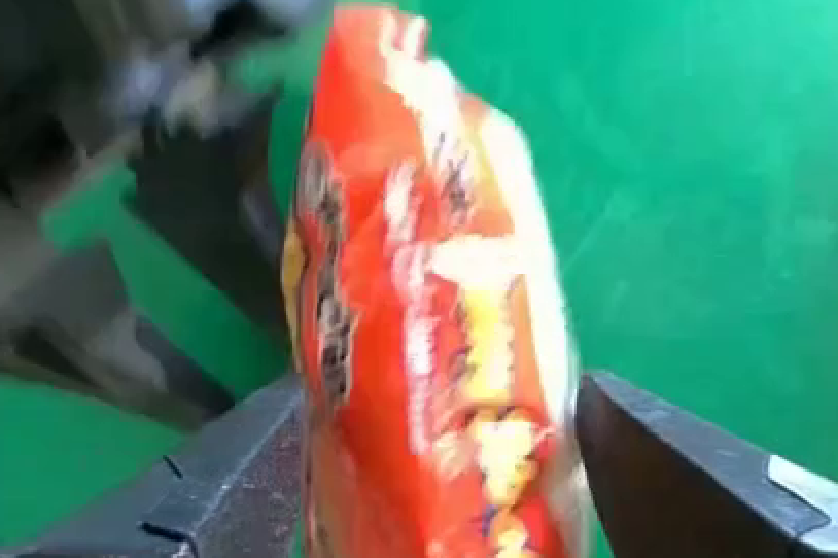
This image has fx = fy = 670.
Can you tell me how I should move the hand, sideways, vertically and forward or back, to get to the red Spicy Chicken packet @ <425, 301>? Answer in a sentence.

The gripper-frame move from the fingertips to the red Spicy Chicken packet @ <425, 301> is 0.6 centimetres to the left, 2.1 centimetres up and 0.3 centimetres back.

